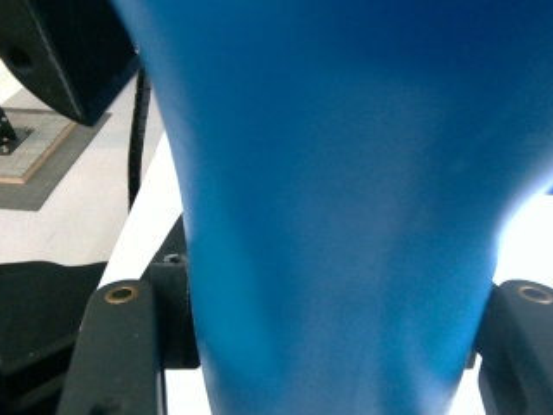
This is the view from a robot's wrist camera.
In this image, the depth of pixel column 57, row 153 is roughly 1478 mm.
Given pixel column 12, row 322 and pixel column 263, row 172, the farther one from the lens is pixel column 12, row 322.
Pixel column 57, row 153 lies at a distance from pixel column 263, row 172 of about 1691 mm.
Seen from the camera, pixel column 159, row 153 lies at a depth of 288 mm.
Of the two, pixel column 182, row 393 and pixel column 178, row 339, the one nearest the camera is pixel column 178, row 339.
Looking through the camera, pixel column 237, row 313 is about 63 mm away.
From pixel column 237, row 313 to pixel column 159, row 153 it is 248 mm.
